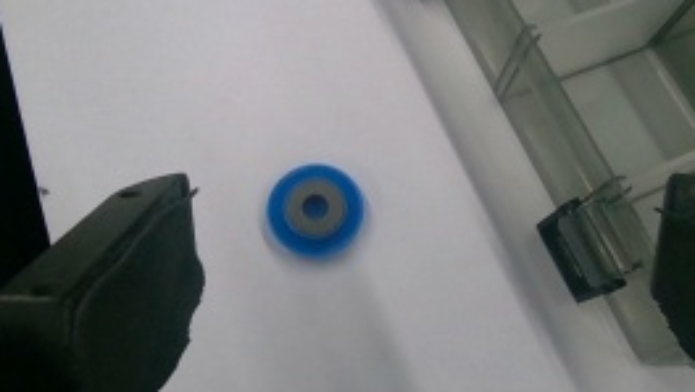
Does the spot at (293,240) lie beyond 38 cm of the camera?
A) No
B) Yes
A
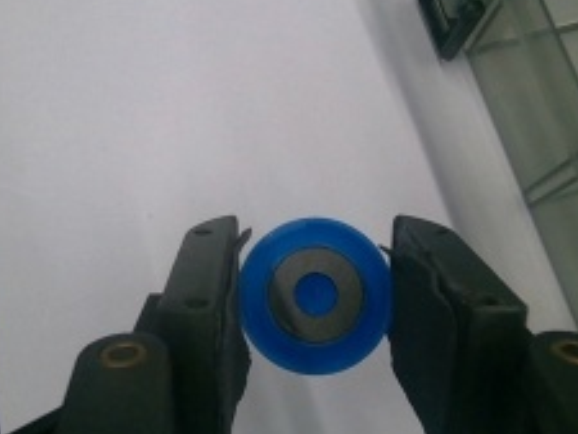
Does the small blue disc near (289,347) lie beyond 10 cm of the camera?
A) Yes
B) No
B
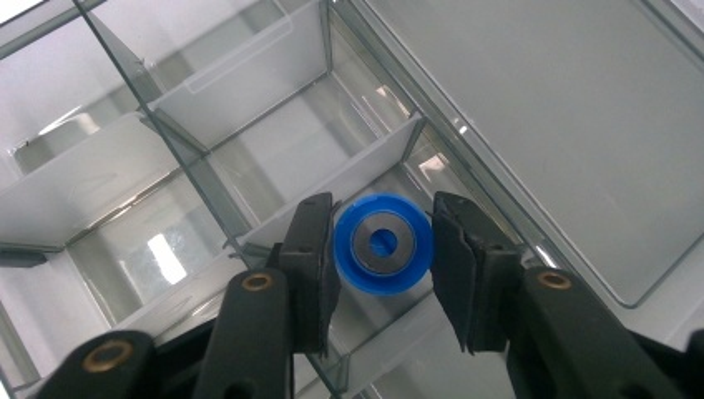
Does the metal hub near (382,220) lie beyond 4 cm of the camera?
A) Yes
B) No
A
